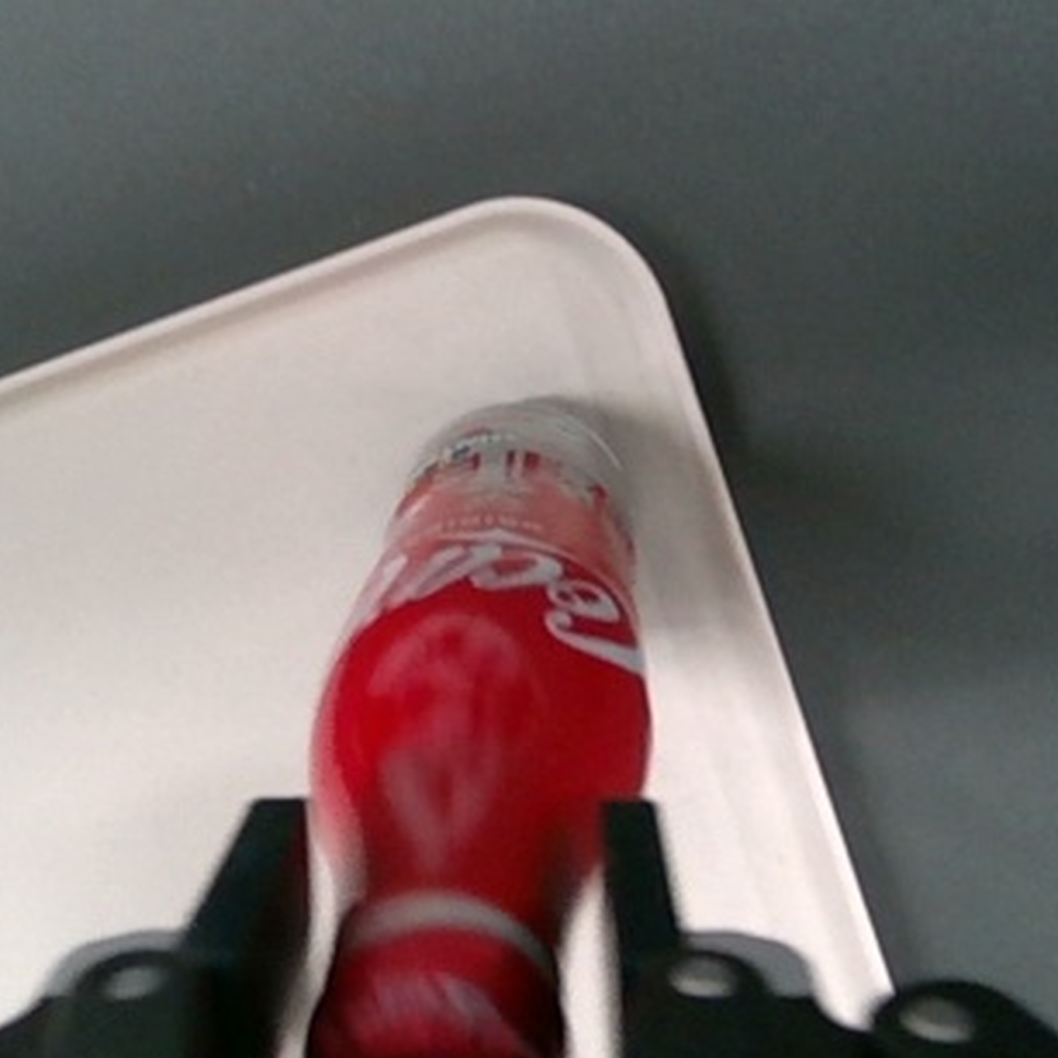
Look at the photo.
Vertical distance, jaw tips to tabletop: 6.0 in
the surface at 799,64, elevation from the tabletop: 0.0 in
